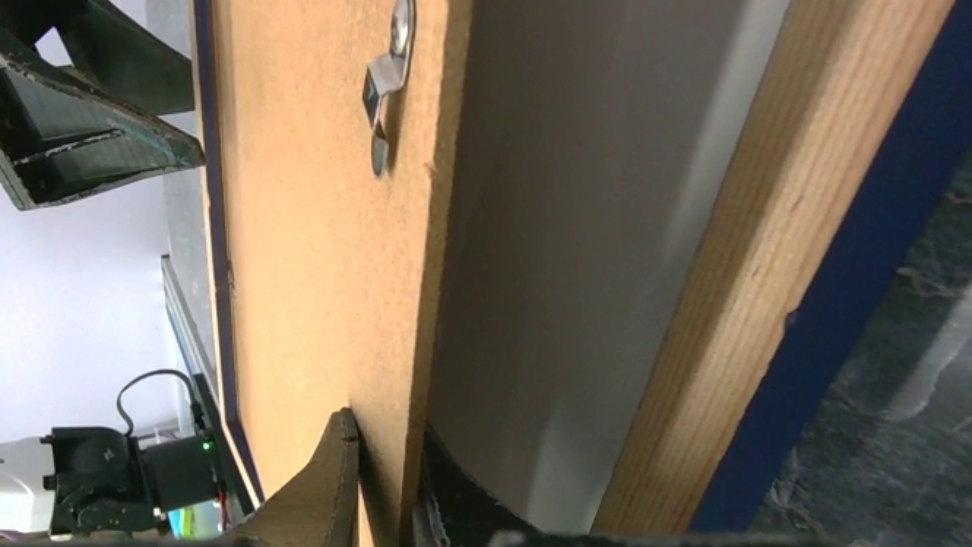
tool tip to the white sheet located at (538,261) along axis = 2 centimeters.
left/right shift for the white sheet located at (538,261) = Right by 3 centimeters.
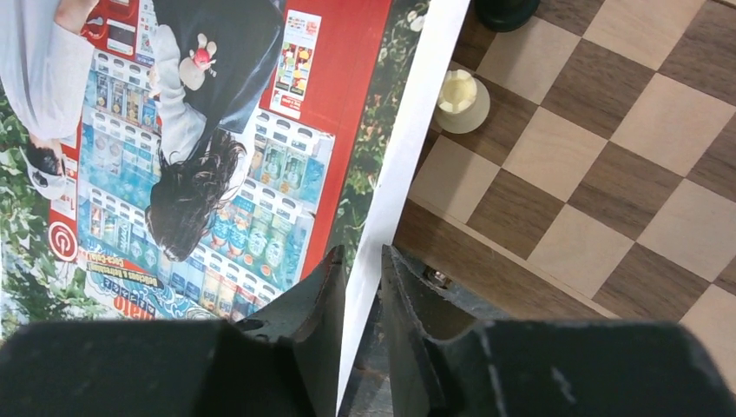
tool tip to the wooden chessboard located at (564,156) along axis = 3 centimeters.
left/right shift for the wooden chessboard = Right by 8 centimeters.
